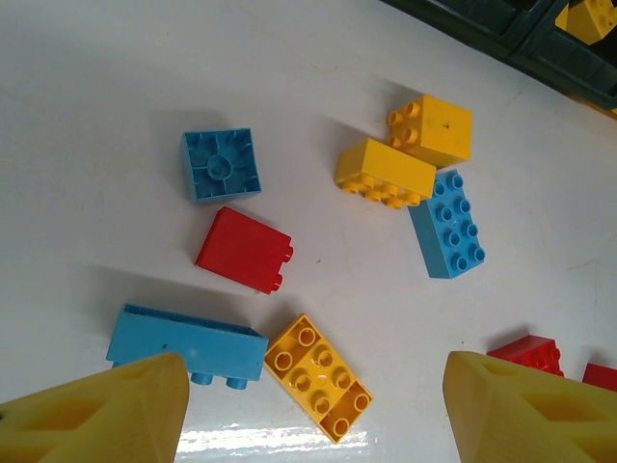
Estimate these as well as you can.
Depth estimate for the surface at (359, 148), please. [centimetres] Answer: 20.8 cm
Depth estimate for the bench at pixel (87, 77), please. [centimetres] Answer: 17.7 cm
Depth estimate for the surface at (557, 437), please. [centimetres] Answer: 5.6 cm
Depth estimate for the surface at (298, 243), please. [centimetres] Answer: 21.4 cm
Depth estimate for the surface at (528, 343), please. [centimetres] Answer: 26.8 cm
